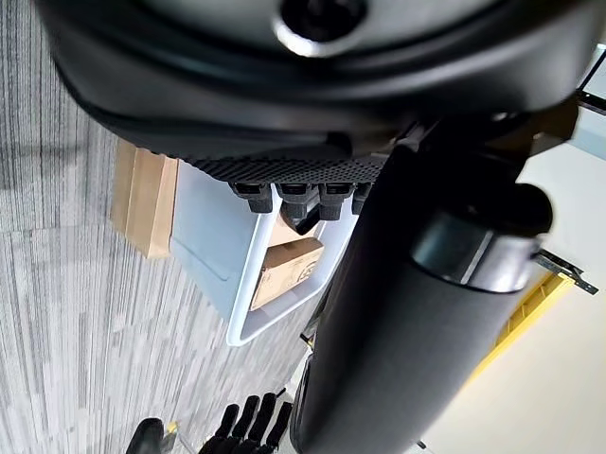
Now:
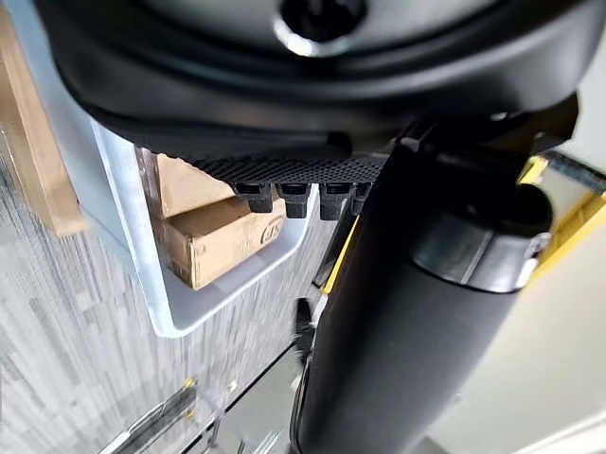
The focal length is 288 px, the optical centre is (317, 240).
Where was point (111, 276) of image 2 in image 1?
[147, 301]
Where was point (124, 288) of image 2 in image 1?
[153, 314]
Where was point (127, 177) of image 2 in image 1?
[263, 222]
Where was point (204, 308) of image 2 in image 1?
[254, 328]
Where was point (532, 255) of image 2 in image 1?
on the gripper
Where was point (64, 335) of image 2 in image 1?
[92, 353]
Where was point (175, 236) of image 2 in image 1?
hidden
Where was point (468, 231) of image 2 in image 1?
on the gripper
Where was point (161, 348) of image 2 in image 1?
[160, 382]
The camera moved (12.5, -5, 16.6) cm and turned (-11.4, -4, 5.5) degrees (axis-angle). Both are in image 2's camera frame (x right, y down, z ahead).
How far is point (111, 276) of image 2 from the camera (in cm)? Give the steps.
Match in image 1: (147, 301)
Lens distortion: small
Without the rotation = (147, 301) rotated by (11.4, 4, -5.5) degrees = (181, 256)
Parallax in x = 181 - 111 = 70 px
Pixels from centre = 181 - 317 = -136 px
Depth = (focal length * move right - pixels from centre * move ahead) / parallax = (288 * 12.5 - (-136) * 16.6) / 70 = (3600 - (-2257.6)) / 70 = 5857.6 / 70 = 83.7 cm
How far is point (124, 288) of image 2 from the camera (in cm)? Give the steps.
Match in image 1: (153, 314)
Lens distortion: small
Without the rotation = (153, 314) rotated by (11.4, 4, -5.5) degrees = (188, 267)
Parallax in x = 188 - 124 = 64 px
Pixels from centre = 188 - 317 = -129 px
Depth = (focal length * move right - pixels from centre * move ahead) / parallax = (288 * 12.5 - (-129) * 16.6) / 64 = (3600 - (-2141.4)) / 64 = 5741.4 / 64 = 89.7 cm
